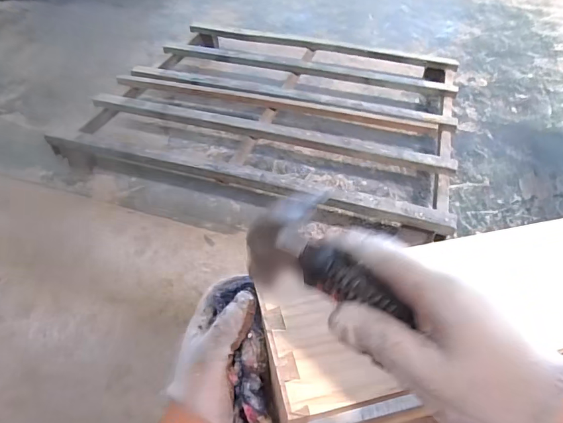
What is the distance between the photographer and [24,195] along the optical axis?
1.161 meters

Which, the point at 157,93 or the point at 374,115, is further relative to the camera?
the point at 157,93

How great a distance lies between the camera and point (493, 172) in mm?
1299

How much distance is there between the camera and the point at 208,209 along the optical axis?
1.264 meters

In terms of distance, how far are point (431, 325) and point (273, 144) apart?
3.864ft

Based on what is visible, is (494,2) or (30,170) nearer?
(30,170)

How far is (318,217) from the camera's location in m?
1.169

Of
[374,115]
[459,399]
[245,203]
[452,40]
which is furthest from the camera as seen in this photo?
[452,40]

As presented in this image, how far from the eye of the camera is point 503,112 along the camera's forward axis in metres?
1.557

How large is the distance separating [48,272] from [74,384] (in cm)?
32.5

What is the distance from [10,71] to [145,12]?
93.4cm

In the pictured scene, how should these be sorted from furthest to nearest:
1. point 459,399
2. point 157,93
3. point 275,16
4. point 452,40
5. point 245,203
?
1. point 275,16
2. point 452,40
3. point 157,93
4. point 245,203
5. point 459,399

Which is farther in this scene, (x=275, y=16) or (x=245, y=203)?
(x=275, y=16)

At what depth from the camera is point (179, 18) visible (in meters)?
2.235

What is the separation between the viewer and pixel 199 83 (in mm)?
1440

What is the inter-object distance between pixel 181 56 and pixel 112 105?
1.590 feet

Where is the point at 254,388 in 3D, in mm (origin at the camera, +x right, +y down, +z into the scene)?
(-21, 136, 308)

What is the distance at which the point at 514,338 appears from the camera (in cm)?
19.6

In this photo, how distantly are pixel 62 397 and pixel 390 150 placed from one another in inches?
39.29

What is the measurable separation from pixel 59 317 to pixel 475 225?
1.095 metres

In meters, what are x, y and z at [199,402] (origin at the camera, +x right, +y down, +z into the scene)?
(-0.060, 0.139, 0.294)

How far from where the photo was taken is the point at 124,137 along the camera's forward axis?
1365mm

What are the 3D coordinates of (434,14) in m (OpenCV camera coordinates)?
(0.850, -1.093, 2.238)
